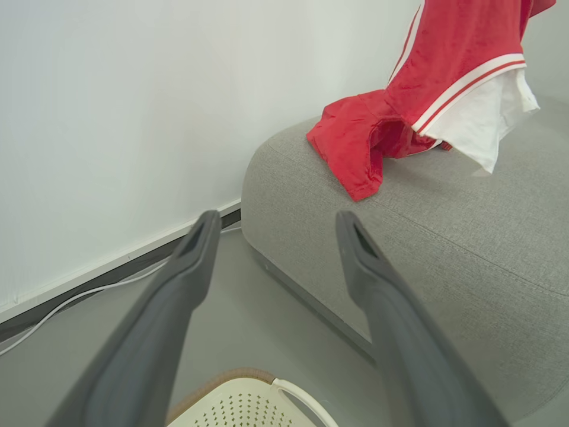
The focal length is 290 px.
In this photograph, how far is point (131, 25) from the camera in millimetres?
374

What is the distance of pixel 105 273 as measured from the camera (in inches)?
20.64

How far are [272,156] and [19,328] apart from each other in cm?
50.6

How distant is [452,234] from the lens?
0.331 meters

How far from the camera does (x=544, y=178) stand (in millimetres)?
397

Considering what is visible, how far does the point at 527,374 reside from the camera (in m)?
0.297

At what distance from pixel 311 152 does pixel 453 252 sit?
23.2 cm

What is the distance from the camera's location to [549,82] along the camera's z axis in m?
0.920

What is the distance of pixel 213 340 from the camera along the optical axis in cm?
49.0

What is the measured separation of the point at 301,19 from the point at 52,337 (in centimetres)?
74.9

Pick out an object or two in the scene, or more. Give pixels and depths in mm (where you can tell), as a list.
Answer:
- white wall (66, 118): 370 mm
- grey seat (481, 236): 323 mm
- white cable (37, 325)
- red clothing (440, 76)

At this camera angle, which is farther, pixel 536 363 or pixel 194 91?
pixel 194 91

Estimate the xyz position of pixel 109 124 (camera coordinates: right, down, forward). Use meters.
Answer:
(-0.267, -0.136, 0.416)

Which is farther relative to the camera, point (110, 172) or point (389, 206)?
point (110, 172)

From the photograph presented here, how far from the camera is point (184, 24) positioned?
42.5cm

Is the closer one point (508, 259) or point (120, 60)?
point (508, 259)

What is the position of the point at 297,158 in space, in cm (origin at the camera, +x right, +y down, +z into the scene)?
(1.9, -8.5, 44.5)

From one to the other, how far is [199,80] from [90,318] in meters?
0.458
